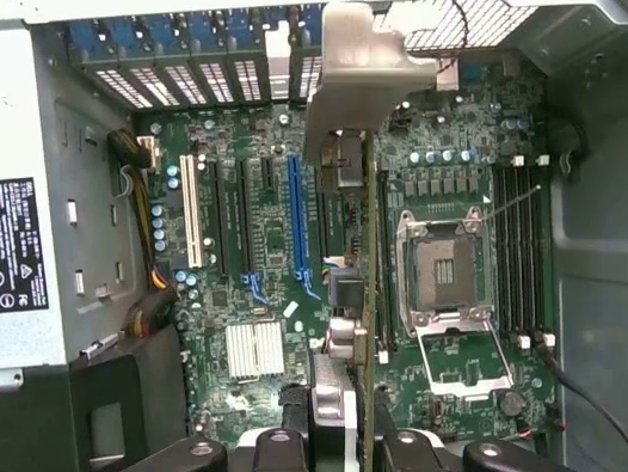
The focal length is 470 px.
Operator: What is the Euclidean distance between point x=499, y=342 and the processor socket near x=445, y=268? Round it. Write numbers in words. (Use "none" if it's out of view.)
Robot: eight centimetres
Operator: Based on this photo, what's the distance between point x=608, y=200 and the motherboard near x=247, y=206? Round it. Write numbers in words. (Use "none" if it's out of view.)
Robot: twenty-six centimetres
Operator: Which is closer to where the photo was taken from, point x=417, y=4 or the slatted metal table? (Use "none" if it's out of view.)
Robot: none
